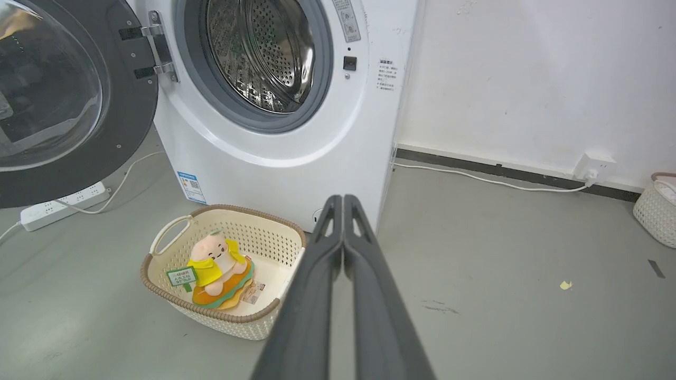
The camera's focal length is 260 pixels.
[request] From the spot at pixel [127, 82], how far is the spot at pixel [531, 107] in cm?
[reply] 112.0
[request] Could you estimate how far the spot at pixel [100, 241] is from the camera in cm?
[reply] 72.4
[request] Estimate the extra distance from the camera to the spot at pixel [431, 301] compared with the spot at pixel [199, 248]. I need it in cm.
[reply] 8.6
